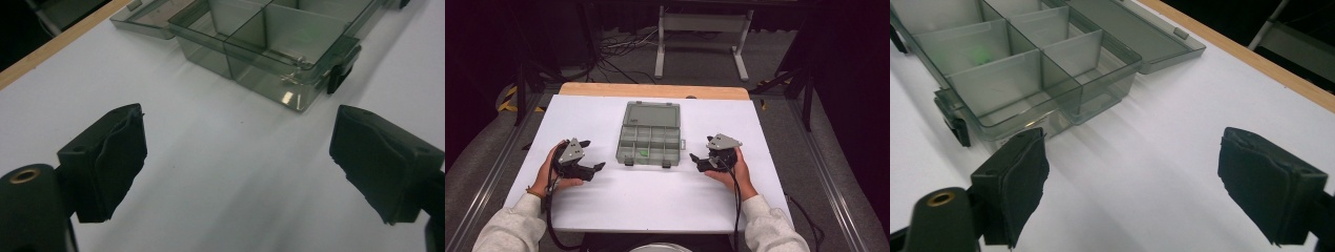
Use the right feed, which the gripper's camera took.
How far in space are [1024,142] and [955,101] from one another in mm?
74

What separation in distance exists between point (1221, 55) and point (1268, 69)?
0.103m

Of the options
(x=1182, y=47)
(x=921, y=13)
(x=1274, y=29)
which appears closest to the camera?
(x=921, y=13)

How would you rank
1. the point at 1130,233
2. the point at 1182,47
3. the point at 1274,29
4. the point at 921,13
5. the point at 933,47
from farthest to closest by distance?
the point at 1274,29 > the point at 1182,47 > the point at 921,13 > the point at 933,47 > the point at 1130,233

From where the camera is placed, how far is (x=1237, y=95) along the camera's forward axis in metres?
0.249

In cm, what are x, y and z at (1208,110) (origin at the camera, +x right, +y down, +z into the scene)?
(9.5, -1.5, 22.4)

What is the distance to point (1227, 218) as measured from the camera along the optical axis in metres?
0.155

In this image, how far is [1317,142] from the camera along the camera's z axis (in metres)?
0.225

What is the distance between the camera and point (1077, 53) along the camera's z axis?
7.72 inches

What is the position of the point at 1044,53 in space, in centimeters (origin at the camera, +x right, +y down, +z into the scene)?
(-5.0, -5.4, 17.0)

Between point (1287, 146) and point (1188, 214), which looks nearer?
point (1188, 214)

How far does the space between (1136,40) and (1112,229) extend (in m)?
0.222

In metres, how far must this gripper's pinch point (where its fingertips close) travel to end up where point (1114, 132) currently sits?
0.072

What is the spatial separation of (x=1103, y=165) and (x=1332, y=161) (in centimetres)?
21.7

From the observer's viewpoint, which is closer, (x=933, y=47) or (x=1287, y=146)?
(x=933, y=47)

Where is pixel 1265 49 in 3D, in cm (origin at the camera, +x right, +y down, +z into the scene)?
(95.1, -48.0, 140.7)

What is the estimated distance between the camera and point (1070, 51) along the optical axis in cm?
19.0

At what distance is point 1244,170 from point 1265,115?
19.8 centimetres

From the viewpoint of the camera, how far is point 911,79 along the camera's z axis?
0.179 metres

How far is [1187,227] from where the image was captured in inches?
5.73

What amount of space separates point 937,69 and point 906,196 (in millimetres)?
73

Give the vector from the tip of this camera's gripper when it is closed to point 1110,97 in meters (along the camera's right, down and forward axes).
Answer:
(-0.010, -0.026, 0.047)

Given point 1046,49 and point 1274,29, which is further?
point 1274,29

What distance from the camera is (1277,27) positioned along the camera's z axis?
1285mm

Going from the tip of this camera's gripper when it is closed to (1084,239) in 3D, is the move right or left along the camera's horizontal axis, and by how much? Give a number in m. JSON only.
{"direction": "left", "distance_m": 0.024}

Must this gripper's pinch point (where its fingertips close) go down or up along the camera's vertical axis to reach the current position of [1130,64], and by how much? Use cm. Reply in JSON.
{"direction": "up", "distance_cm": 5.4}

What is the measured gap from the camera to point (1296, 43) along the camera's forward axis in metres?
1.271
